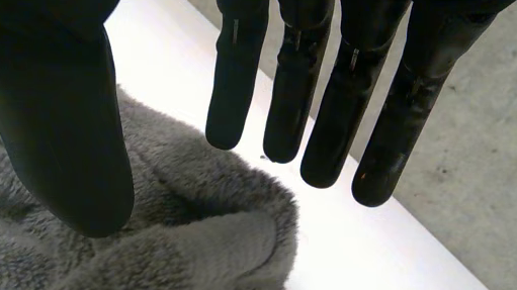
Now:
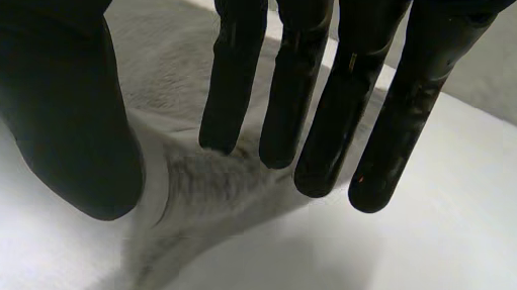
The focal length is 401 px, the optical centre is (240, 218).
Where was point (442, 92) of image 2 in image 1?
[474, 276]
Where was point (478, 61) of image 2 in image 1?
[515, 260]
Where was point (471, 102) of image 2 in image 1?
out of view
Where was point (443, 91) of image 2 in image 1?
[474, 274]
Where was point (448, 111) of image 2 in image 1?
out of view
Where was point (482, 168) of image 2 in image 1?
out of view
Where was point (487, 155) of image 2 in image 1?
out of view
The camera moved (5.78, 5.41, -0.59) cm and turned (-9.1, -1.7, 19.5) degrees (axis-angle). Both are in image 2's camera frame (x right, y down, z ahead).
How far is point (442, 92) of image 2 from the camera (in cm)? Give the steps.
Same point in image 1: (474, 276)
Lens distortion: small
Without the rotation = (474, 276) rotated by (9.1, 1.7, -19.5) degrees = (487, 128)
Shift in x = 487 − 442 = 45 px
Pixels from centre = 487 − 240 = 247 px
Depth = (focal length × move right − pixels from centre × move ahead) ÷ shift = (401 × 5.78 − 247 × (-0.59)) ÷ 45 = (2317.78 − (-145.73)) ÷ 45 = 2463.51 ÷ 45 = 54.7 cm
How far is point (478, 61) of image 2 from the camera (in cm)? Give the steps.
Same point in image 1: (515, 260)
Lens distortion: small
Without the rotation = (515, 260) rotated by (9.1, 1.7, -19.5) degrees = (524, 98)
Shift in x = 524 − 478 = 46 px
Pixels from centre = 524 − 240 = 284 px
Depth = (focal length × move right − pixels from centre × move ahead) ÷ shift = (401 × 5.78 − 284 × (-0.59)) ÷ 46 = (2317.78 − (-167.56)) ÷ 46 = 2485.34 ÷ 46 = 54.0 cm
